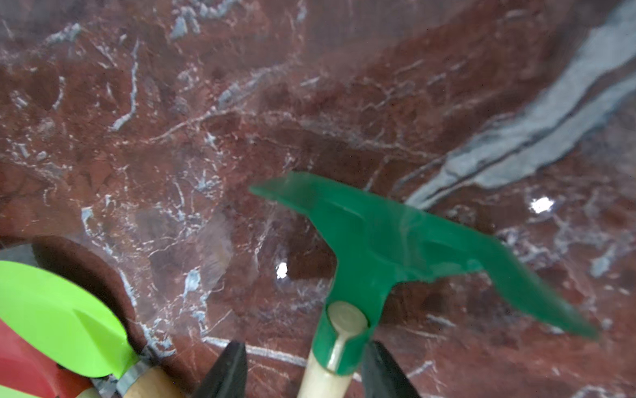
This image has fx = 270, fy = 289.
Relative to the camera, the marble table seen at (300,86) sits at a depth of 9 centimeters.
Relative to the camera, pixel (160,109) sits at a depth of 10 centimeters.
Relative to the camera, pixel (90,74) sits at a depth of 11 centimeters.
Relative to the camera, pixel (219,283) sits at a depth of 12 centimeters.
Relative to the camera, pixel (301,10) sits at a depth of 8 centimeters.
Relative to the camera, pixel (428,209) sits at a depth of 9 centimeters.
